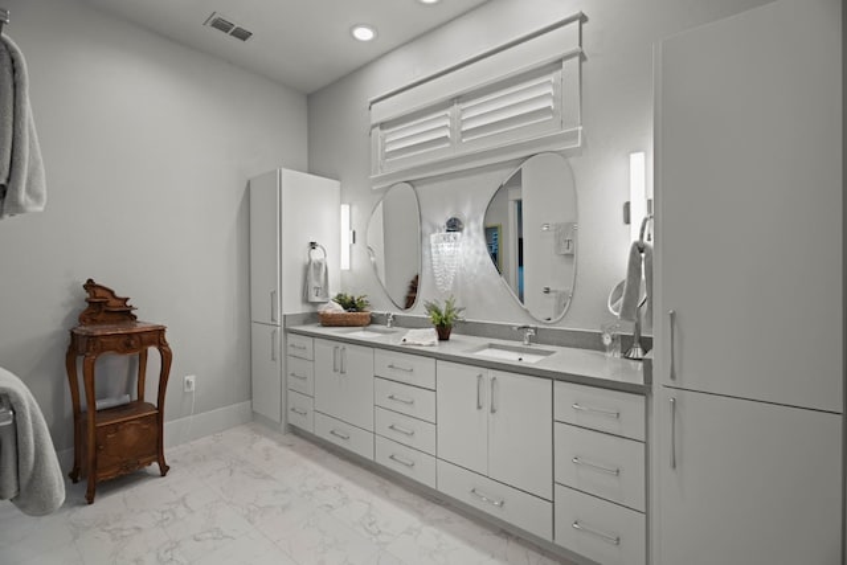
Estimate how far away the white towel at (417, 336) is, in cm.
247.2
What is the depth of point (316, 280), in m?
3.359
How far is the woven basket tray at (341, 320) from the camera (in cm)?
318.0
